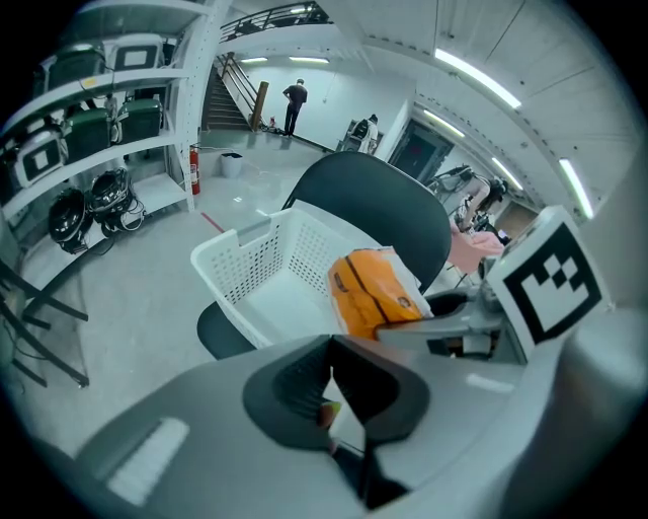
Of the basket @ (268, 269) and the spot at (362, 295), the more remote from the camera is the basket @ (268, 269).
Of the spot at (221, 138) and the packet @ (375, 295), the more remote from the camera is the spot at (221, 138).
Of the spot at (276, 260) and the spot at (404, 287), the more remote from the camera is the spot at (276, 260).
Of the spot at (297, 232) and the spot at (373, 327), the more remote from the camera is the spot at (297, 232).
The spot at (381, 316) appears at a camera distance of 0.150 metres.
